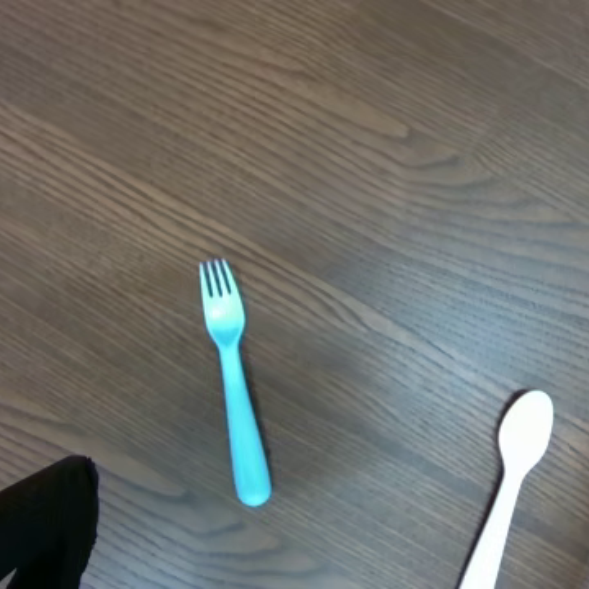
[request] Tell me the sideways offset of the spoon located at (511, 476) relative to the end effector. Measure in centimetres.
[reply] 9.8 centimeters right.
[request] What left-right shift would put the TCP in line with the blue fork located at (233, 411) in centimetres?
[reply] 8.1 centimeters left.
[request] How far should the end effector advance along its axis to be level with the spoon located at (511, 476) in centimetres?
[reply] About 18.7 centimeters.
